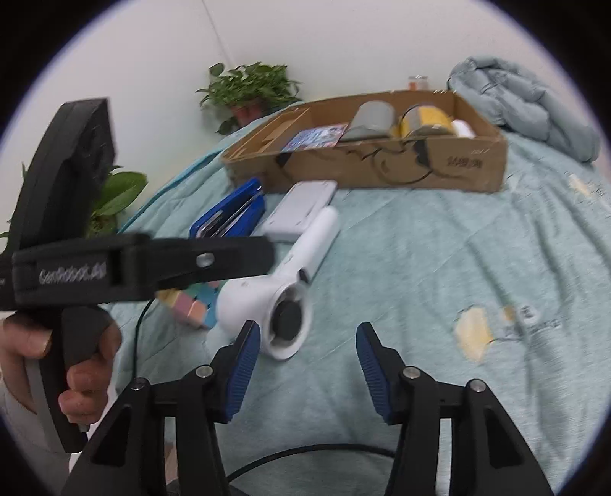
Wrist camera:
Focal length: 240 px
(1) Range to the surface at (257, 269)? Measure in centimetres.
Solution: 11.3 centimeters
(2) Quick one: the surface at (483, 163) or the surface at (220, 193), which is farther out from the camera?
Solution: the surface at (220, 193)
(3) Distance of the surface at (180, 267) from the lens? Measure in centimetres.
Solution: 8.4 centimeters
